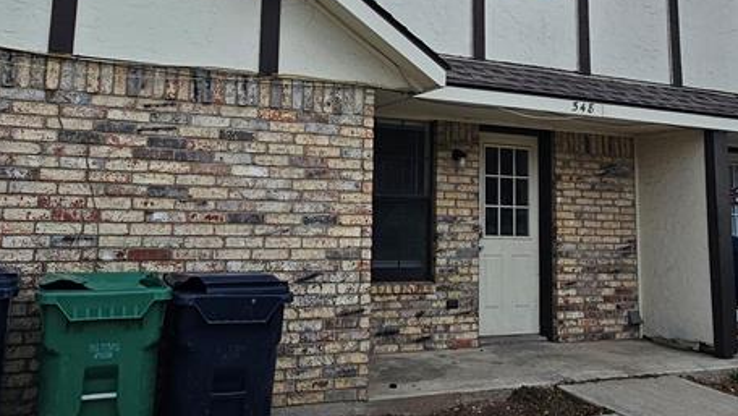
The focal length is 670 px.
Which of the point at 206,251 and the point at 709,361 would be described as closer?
the point at 206,251

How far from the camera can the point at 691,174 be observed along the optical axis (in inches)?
305

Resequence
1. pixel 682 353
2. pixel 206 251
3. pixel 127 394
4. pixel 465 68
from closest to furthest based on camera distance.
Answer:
pixel 127 394 → pixel 206 251 → pixel 465 68 → pixel 682 353

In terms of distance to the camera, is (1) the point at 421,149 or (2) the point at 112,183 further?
(1) the point at 421,149

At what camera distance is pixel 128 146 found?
4513mm

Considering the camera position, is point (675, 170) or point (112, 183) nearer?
point (112, 183)

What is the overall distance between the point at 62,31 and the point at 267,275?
210cm

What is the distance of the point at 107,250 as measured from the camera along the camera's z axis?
14.7ft

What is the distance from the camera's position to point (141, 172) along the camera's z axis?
456 centimetres

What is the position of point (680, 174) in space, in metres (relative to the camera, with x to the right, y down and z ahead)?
(3.58, -0.44, 7.89)

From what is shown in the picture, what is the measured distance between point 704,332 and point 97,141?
659 centimetres

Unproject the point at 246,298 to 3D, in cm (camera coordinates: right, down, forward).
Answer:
(-72, 50, 402)

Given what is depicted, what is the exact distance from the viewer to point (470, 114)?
6932mm

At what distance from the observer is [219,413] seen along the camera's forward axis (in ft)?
13.4

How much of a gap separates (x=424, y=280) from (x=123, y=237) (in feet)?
11.5

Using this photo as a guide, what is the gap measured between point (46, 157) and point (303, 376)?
92.4 inches

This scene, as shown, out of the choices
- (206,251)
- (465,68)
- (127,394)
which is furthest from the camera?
(465,68)

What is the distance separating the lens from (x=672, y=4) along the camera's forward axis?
7.83 m

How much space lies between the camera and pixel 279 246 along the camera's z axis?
497 centimetres

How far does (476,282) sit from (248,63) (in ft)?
12.5

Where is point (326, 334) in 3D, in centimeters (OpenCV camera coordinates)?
(-33, 89, 514)

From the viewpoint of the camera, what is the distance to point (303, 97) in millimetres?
5013

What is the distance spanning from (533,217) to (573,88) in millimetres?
1779
